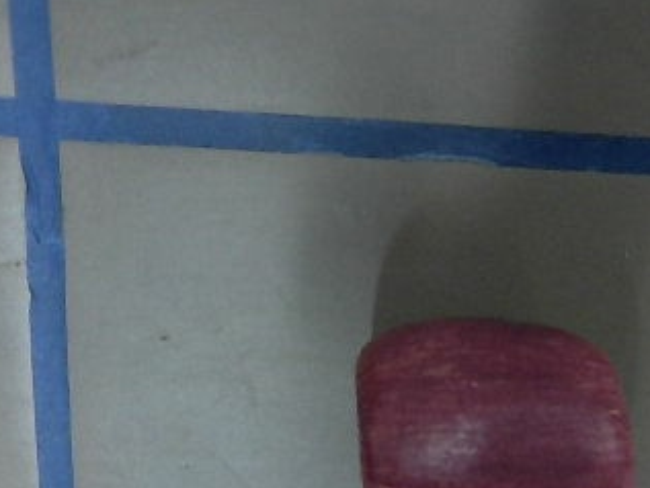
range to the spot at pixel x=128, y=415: 27.5 cm
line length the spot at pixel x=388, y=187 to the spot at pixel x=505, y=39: 4.8 cm
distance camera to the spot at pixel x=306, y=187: 25.8 cm
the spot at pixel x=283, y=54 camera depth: 25.1 cm
